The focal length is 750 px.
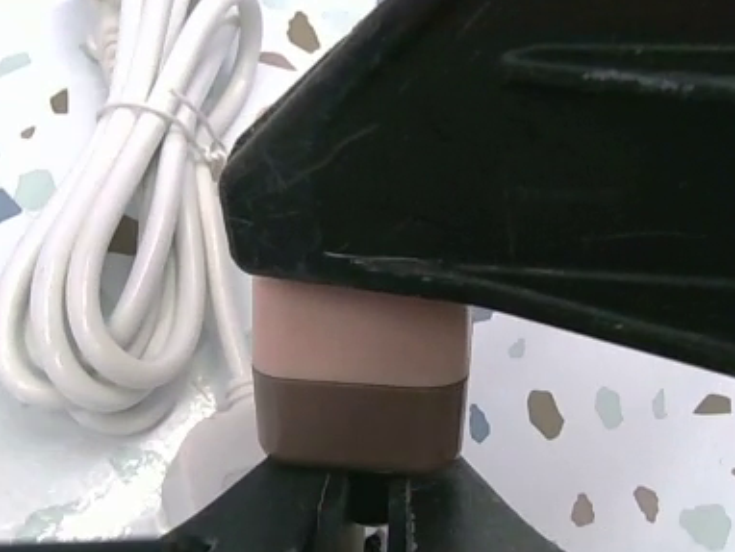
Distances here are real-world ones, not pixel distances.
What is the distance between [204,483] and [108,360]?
0.035 meters

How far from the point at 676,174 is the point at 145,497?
161 mm

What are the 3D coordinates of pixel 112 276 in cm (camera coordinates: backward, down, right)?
(-20.2, 0.0, -6.7)

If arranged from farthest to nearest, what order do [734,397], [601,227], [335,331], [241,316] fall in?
1. [734,397]
2. [241,316]
3. [335,331]
4. [601,227]

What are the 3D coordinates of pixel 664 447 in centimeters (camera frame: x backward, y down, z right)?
(-24.1, 5.7, 9.8)

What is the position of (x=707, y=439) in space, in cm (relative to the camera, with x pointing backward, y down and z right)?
(-24.8, 5.6, 11.6)

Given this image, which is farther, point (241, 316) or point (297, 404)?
point (241, 316)

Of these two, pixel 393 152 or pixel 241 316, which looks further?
pixel 241 316

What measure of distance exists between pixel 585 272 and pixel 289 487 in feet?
0.147

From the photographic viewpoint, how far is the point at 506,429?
0.744 ft

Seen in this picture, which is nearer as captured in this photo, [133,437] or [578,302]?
[578,302]

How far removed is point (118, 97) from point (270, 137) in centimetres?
14.3

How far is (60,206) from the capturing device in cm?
18.6

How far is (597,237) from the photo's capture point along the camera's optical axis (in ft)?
0.225

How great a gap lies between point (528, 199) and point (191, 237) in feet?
0.472

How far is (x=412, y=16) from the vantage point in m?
0.064

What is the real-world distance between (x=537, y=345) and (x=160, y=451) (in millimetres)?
122

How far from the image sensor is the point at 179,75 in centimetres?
20.3

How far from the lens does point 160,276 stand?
0.187 m

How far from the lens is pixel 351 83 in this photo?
0.069 m

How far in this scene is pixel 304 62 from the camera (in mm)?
275

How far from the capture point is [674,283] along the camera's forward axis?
0.067 metres

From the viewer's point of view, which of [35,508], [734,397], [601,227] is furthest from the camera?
[734,397]
